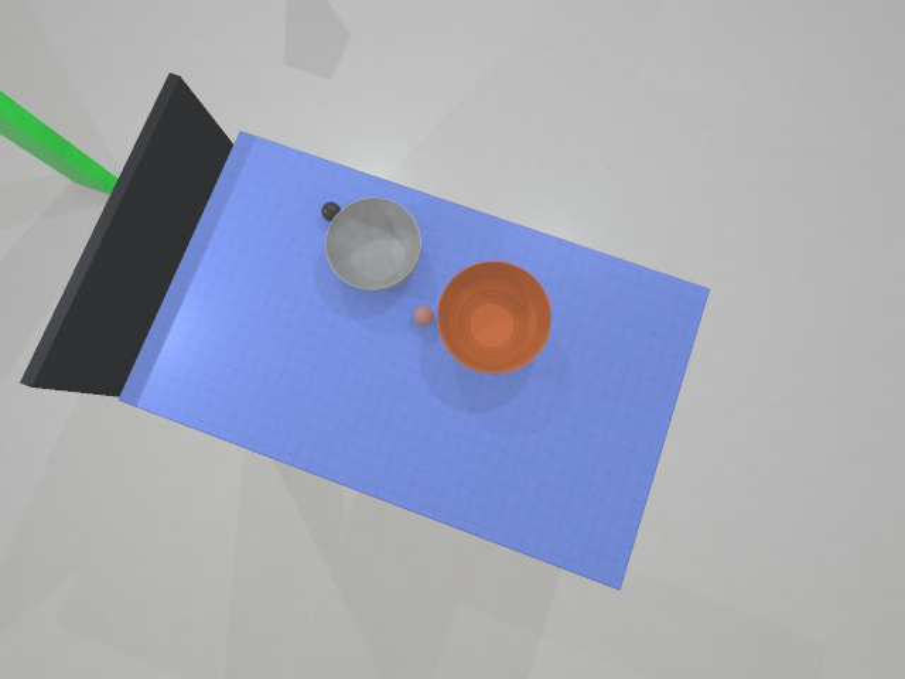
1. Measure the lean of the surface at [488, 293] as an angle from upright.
Around 52°
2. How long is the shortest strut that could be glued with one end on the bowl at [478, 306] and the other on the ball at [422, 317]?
Around 0.03 metres
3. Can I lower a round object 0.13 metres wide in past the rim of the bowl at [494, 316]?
Yep
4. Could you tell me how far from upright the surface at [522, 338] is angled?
Around 50°
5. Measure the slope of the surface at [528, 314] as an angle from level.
Around 43°
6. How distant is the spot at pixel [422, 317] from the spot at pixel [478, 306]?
Around 0.10 metres
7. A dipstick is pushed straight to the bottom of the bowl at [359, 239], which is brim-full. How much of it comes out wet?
Around 0.05 metres
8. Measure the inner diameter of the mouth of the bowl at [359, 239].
Around 0.16 metres
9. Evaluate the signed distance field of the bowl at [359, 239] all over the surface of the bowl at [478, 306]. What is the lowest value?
Around 0.07 metres
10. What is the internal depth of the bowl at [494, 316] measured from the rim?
Around 0.07 metres
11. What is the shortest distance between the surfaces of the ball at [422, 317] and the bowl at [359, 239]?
Around 0.05 metres
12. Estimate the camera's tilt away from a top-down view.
Around 10°
